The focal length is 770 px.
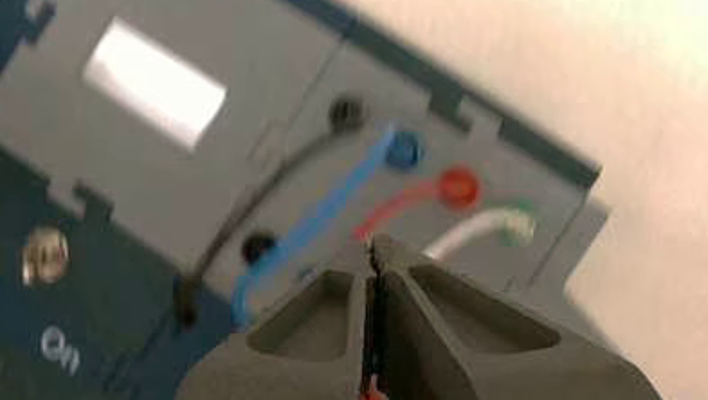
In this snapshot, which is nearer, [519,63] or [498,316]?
[498,316]

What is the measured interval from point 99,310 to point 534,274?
0.154 metres

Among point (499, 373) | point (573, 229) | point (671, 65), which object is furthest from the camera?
point (671, 65)

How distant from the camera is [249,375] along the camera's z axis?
83mm

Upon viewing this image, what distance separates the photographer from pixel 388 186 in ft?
0.874

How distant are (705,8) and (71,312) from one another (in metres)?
0.295

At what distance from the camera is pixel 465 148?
26.5 cm

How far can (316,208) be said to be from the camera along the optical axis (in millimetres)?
270

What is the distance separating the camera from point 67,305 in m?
0.277

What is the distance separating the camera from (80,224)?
0.900ft

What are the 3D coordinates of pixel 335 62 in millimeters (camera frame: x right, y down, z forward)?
(-6, -48, 266)

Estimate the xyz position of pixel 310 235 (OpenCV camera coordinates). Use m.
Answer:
(-0.015, 0.012, 0.270)

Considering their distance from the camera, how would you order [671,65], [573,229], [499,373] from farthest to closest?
1. [671,65]
2. [573,229]
3. [499,373]

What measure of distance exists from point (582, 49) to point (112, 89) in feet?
0.675

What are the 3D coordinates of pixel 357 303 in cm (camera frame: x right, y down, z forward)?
(0.0, 1.4, 10.6)

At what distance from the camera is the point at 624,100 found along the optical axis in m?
0.346

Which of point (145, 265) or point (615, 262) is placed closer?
point (145, 265)

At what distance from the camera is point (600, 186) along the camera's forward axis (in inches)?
13.79

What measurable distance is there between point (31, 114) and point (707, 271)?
0.960 ft

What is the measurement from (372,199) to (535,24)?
0.134 m

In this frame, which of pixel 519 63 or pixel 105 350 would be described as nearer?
pixel 105 350

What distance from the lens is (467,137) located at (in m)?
0.265

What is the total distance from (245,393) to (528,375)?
0.100ft
